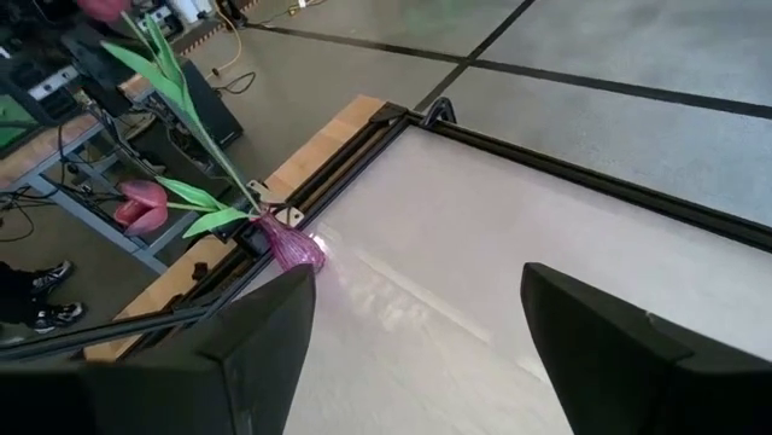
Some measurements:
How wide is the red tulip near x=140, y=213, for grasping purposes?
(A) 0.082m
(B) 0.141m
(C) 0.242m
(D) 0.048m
D
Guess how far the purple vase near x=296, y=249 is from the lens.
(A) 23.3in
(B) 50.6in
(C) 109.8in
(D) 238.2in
A
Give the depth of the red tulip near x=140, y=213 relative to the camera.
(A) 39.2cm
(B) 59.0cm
A
